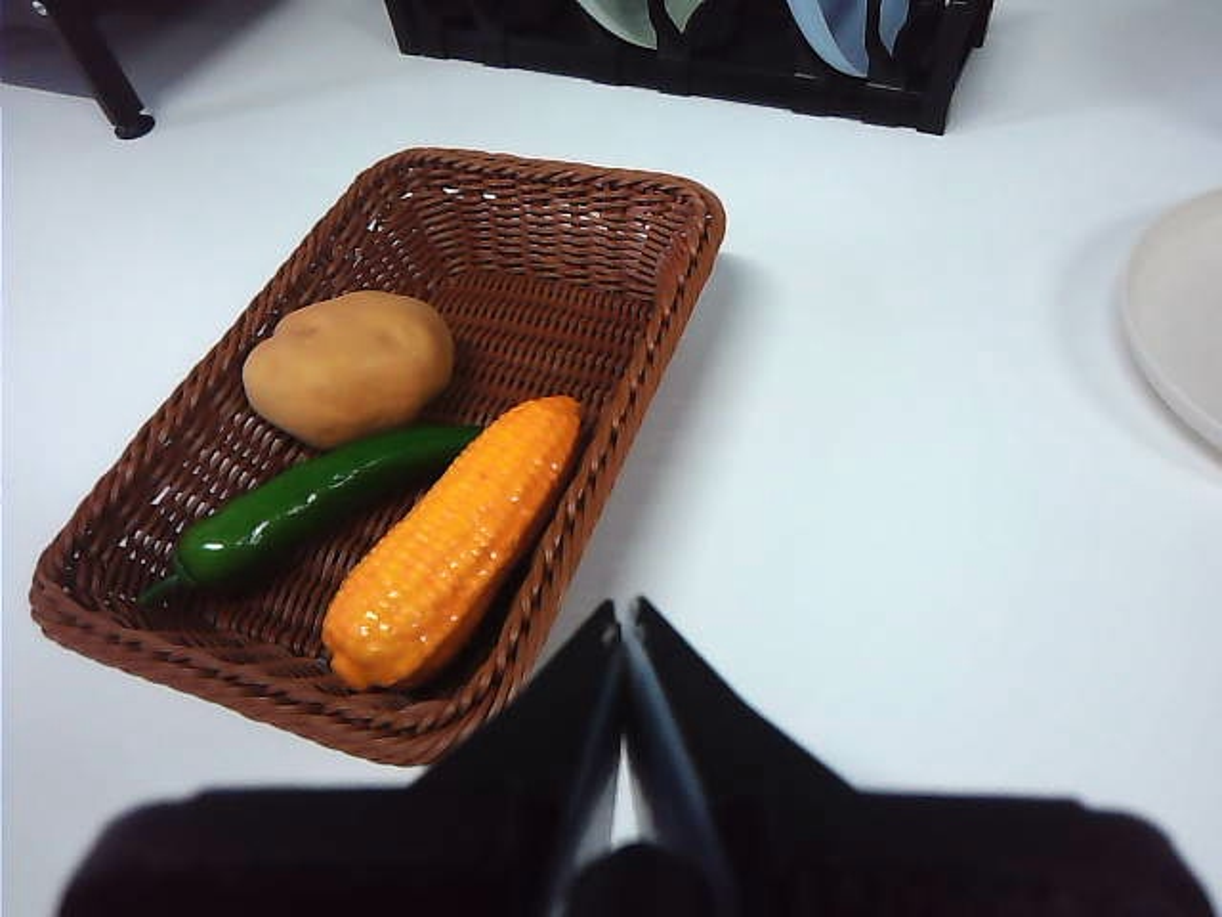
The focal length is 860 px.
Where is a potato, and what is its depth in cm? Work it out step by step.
Pixel: (348, 363)
Endpoints: (246, 399), (451, 336)
Size in the image = sqrt((451 - 246)^2 + (399 - 336)^2) = 214 px
True size: about 9.0 cm
Distance = focal length * true size / size in the image = 860 * 9.0 / 214 = 36.2 cm
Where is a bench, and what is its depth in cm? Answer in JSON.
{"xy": [915, 499], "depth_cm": 37.8}
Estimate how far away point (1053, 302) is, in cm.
44.4
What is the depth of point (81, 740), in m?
0.343
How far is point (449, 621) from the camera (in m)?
0.305
